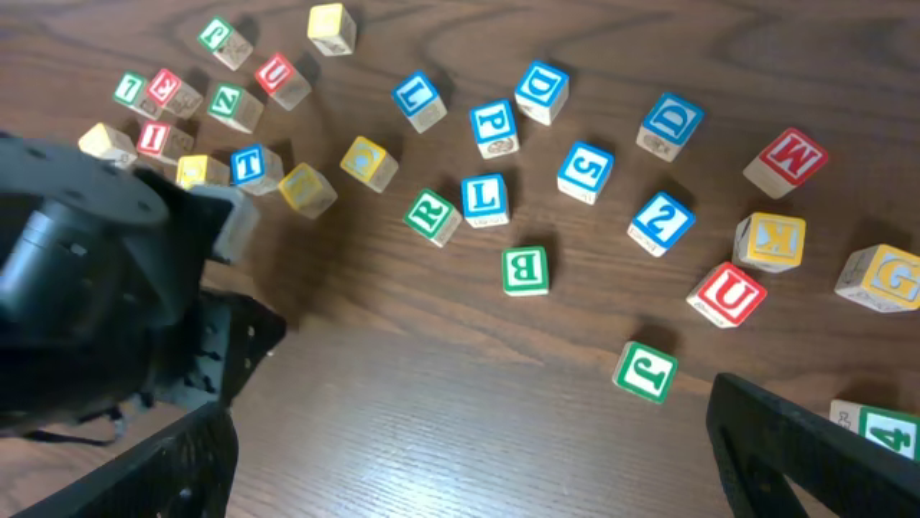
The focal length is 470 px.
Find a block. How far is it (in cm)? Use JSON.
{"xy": [672, 121], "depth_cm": 31.7}
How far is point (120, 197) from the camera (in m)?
0.183
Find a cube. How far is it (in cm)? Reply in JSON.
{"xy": [663, 222], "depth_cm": 30.7}
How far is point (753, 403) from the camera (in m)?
0.079
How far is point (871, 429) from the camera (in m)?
0.262
